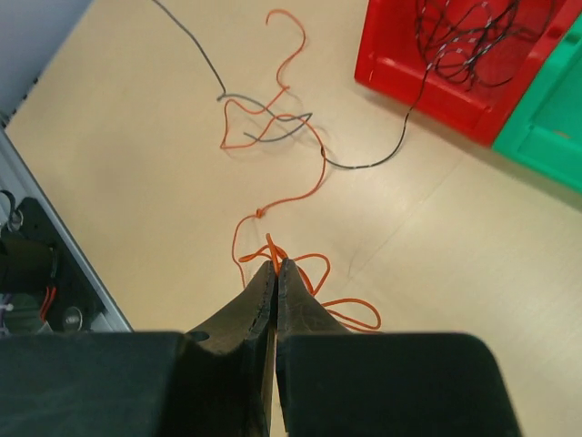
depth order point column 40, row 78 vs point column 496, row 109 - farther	Point column 40, row 78.
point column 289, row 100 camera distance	350 millimeters.
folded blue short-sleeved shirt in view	NO.
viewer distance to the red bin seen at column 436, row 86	258 millimeters.
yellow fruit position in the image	Not visible.
